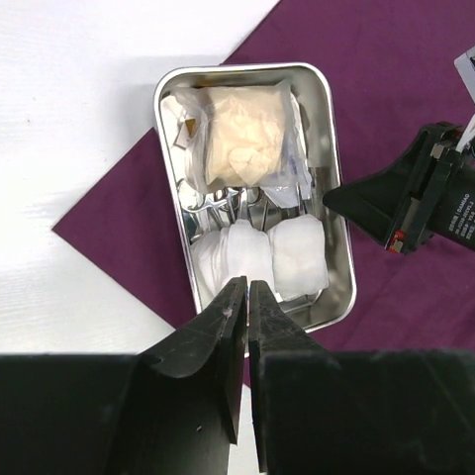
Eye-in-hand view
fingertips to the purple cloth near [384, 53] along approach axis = 13.7 inches.
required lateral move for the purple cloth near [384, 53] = Right.
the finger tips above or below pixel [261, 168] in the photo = Below.
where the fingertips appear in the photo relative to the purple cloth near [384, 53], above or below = Below.
